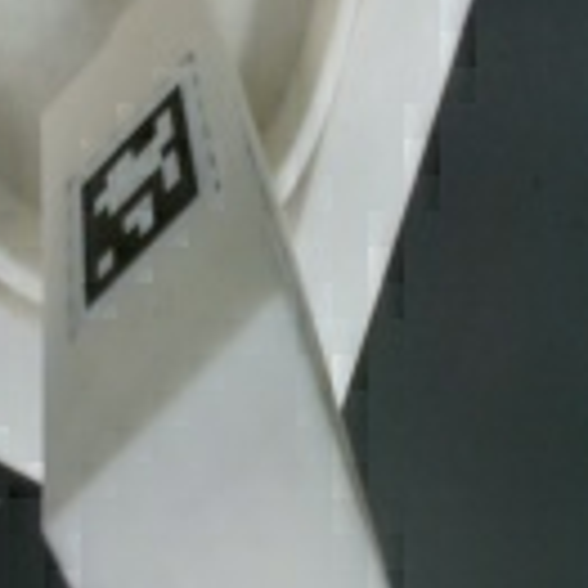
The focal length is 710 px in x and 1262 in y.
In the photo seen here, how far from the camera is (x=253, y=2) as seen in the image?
0.518 feet

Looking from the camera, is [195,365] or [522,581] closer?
[195,365]

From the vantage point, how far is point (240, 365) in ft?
0.284

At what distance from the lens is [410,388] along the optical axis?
199 mm

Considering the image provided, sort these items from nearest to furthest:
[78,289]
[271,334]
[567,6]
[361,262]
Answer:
[271,334] → [78,289] → [361,262] → [567,6]

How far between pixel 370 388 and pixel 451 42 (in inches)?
2.63

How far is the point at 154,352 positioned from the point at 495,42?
0.391ft

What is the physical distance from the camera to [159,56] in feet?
0.413

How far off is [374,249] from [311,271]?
1.4 centimetres

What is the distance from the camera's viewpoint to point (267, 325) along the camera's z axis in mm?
86

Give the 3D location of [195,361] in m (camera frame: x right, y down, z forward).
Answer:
(-0.012, 0.005, 0.087)

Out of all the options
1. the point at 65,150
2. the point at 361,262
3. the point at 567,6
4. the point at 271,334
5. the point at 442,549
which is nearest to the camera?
the point at 271,334

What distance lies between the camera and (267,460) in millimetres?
91

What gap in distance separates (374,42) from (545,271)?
3.09 inches

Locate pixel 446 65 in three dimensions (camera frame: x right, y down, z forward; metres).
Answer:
(0.031, -0.026, 0.148)

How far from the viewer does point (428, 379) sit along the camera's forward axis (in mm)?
200

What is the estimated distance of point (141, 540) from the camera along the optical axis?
90mm

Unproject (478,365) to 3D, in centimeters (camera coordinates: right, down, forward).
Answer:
(5.1, 1.1, 20.2)

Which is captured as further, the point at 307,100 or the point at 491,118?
the point at 491,118

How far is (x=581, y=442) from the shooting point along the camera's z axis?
21.4 cm

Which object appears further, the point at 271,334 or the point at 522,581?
the point at 522,581

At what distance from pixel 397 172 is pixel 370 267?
0.013 meters

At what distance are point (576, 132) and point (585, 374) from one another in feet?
0.135
